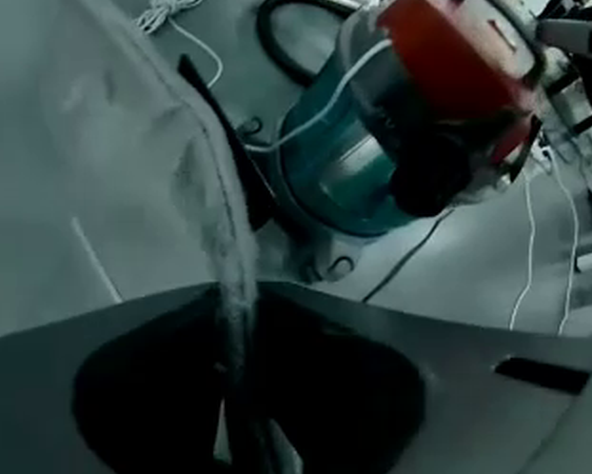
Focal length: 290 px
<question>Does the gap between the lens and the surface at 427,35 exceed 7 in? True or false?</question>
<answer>true</answer>
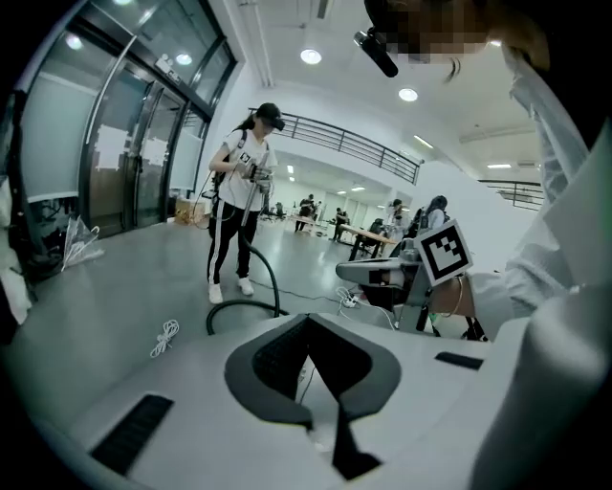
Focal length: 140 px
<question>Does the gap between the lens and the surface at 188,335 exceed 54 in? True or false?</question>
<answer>false</answer>
